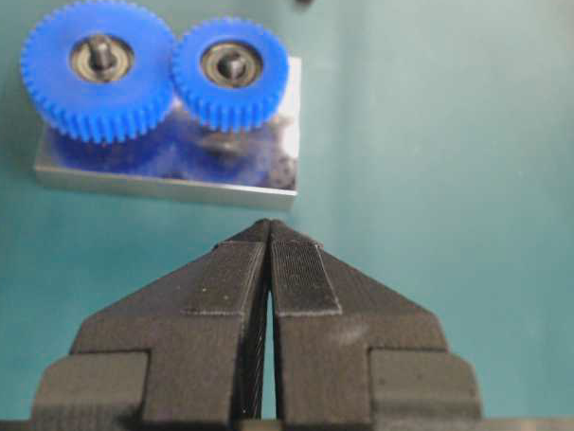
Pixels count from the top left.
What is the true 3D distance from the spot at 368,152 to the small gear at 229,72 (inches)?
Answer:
4.9
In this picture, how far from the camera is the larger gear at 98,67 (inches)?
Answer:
12.8
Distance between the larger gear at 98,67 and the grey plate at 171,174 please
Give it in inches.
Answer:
2.8
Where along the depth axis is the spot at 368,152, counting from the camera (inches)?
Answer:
16.0
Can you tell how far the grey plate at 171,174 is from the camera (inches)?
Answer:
13.9
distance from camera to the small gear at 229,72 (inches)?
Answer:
12.7
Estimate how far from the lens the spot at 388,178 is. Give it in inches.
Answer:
15.7
